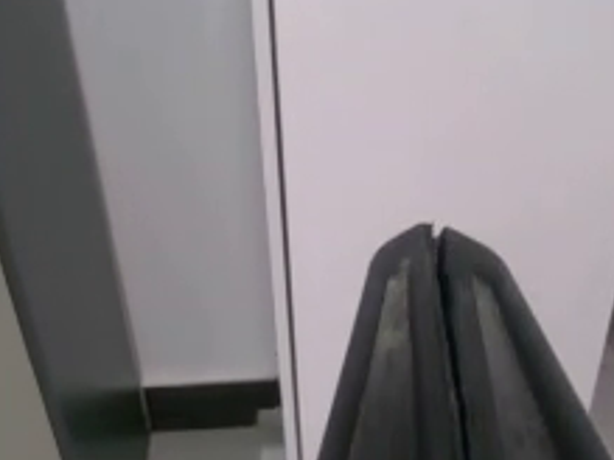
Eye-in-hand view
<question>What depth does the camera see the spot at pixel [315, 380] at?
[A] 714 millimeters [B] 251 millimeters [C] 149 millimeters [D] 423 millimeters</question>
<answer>[A] 714 millimeters</answer>
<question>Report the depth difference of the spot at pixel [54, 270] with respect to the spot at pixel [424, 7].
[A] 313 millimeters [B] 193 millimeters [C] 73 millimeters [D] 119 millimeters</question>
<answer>[B] 193 millimeters</answer>
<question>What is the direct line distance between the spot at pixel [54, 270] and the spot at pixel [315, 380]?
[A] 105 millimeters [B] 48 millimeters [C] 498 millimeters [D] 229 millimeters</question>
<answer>[D] 229 millimeters</answer>
